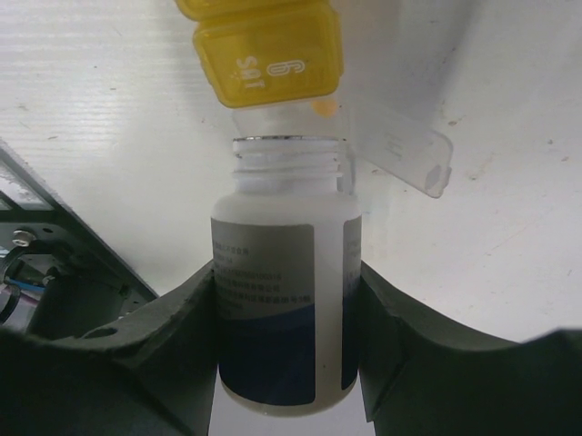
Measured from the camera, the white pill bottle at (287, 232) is 0.096 meters away.
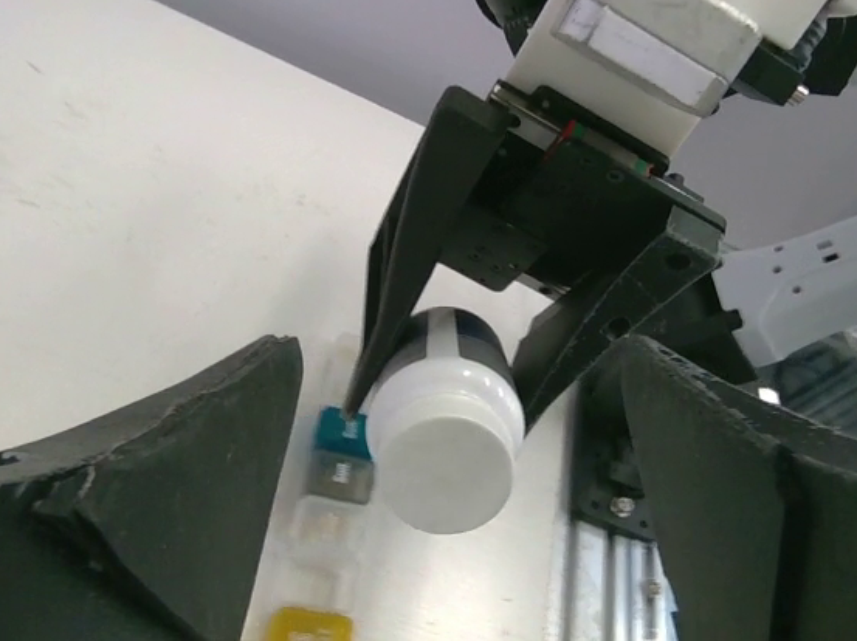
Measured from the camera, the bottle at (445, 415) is 0.166 meters away.
